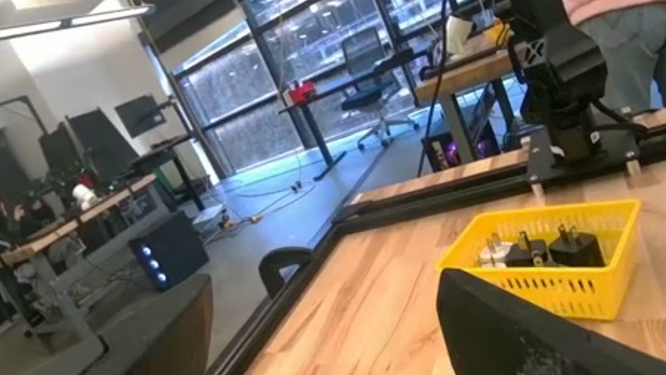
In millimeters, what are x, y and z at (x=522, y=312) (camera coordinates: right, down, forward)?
(32, 21, 84)

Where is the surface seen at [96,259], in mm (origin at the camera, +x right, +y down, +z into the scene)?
(-1789, 541, 3436)

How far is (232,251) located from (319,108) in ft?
5.905

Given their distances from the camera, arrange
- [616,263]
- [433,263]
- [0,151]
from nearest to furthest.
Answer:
[616,263], [433,263], [0,151]

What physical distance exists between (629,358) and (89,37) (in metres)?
5.381

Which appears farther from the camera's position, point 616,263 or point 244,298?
point 244,298

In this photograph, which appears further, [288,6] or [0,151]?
[288,6]

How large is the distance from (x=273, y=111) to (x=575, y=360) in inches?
197.66

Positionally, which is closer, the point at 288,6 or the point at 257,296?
the point at 257,296

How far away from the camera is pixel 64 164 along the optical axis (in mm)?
3713

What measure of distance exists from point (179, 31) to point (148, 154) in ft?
4.981

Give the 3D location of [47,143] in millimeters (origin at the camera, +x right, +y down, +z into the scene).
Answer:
(-2346, -360, 3723)

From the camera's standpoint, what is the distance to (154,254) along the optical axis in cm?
355.4

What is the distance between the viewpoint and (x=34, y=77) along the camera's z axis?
410.0 cm

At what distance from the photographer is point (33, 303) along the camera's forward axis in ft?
10.980

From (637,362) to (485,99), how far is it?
2.719m

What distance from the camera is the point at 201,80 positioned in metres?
5.066

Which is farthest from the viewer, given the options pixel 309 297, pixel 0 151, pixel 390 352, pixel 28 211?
pixel 0 151

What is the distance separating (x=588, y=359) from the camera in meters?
0.068

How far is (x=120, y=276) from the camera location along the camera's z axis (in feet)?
12.218

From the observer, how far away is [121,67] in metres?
4.802

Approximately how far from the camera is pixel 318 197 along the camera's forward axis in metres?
4.149

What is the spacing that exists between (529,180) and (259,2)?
4512mm
